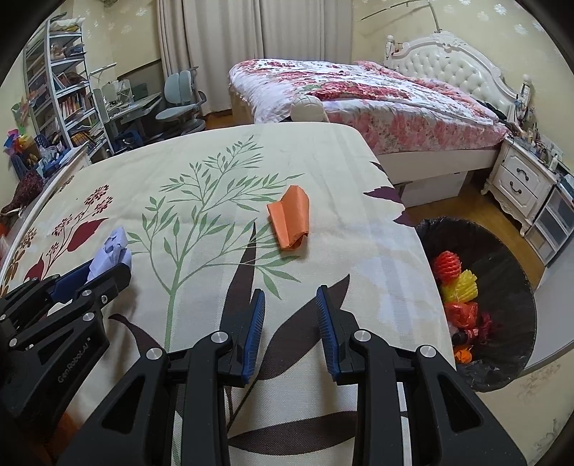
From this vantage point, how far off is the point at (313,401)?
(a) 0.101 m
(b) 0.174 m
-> a
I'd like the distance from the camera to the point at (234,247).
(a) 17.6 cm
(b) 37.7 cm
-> a
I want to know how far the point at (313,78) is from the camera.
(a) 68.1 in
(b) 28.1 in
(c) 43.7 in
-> b
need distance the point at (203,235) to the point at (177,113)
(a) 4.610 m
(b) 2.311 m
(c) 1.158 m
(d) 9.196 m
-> b
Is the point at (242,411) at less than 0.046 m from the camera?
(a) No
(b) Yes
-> a
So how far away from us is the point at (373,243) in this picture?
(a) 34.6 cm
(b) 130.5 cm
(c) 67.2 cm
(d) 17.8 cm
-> d
